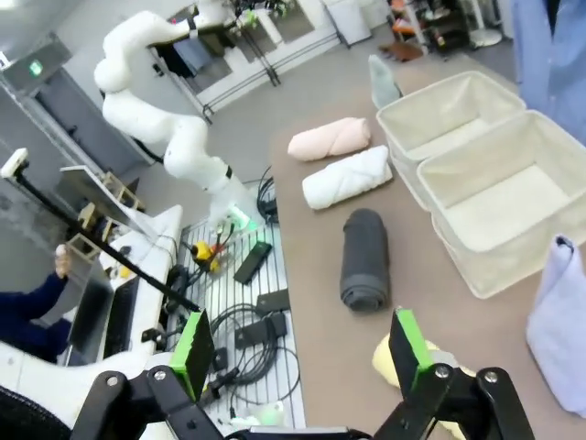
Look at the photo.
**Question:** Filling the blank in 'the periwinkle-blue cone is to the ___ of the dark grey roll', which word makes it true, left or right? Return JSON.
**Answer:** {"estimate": "right"}

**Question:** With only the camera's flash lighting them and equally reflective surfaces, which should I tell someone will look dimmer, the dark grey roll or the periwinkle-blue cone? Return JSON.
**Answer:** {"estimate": "the dark grey roll"}

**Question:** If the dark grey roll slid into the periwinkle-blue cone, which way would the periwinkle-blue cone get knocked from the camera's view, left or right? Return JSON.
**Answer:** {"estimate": "right"}

